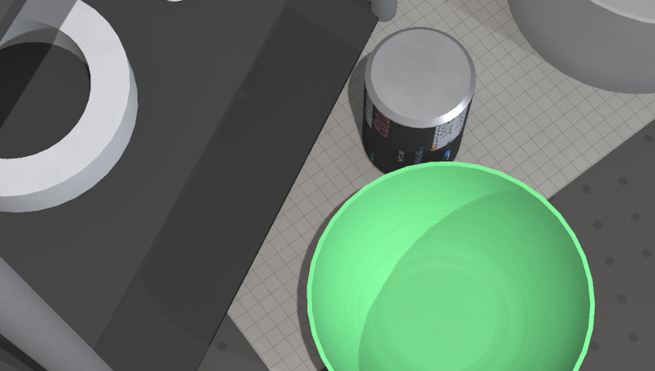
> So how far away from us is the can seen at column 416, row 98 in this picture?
The depth is 74.3 cm.
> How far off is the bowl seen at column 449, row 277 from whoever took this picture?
Close to 81.1 cm.
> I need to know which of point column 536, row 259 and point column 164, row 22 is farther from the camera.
Point column 536, row 259 is the farther one.
